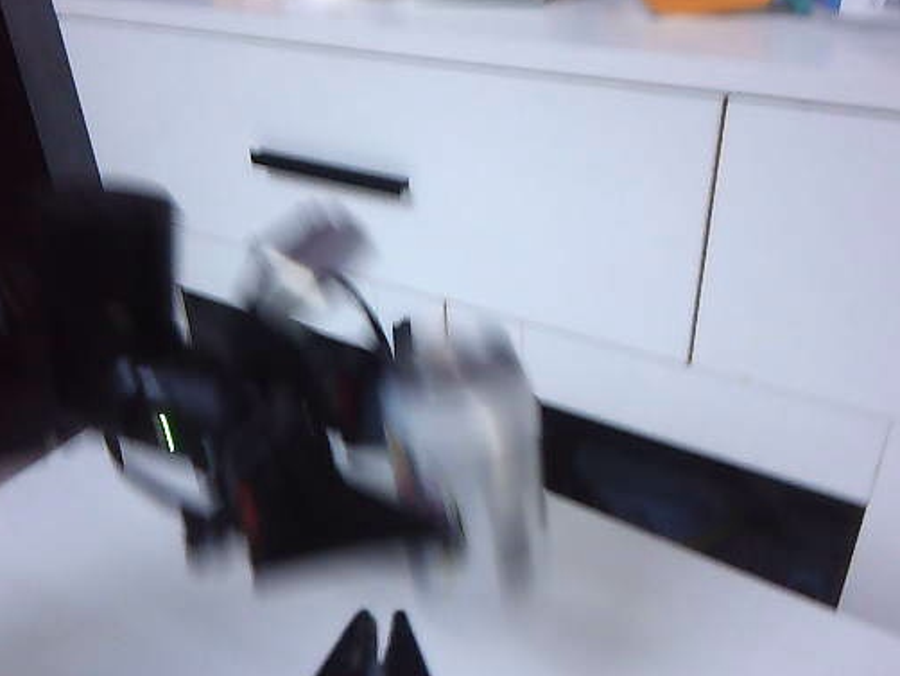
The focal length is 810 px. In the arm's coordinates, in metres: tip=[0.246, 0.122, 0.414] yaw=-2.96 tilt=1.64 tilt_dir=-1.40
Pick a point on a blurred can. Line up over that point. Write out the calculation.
Blurred can: pixel (470, 434)
Spot straight below the gripper: below the image
Error right in the image ≈ 0.006 m
Error up in the image ≈ 0.201 m
Image right, in the arm's axes = (cos(yaw), sin(yaw)) = (cos(-2.96), sin(-2.96)) = (-0.984, -0.181)
Image up, in the arm's axes = (-sin(yaw), cos(yaw)) = (0.181, -0.984)
Move = error right × image right + error up × image up = 0.006 × (-0.984, -0.181) + 0.201 × (0.181, -0.984) = (0.030, -0.199) m
New position = tip + move = (0.246, 0.122) + (0.030, -0.199) = (0.276, -0.077) m
Length of the move = √(0.030² + (-0.199)²) = 0.201 m
Lined up to begin with (within 0.02 m)? 0.201 ≥ 0.02, so no
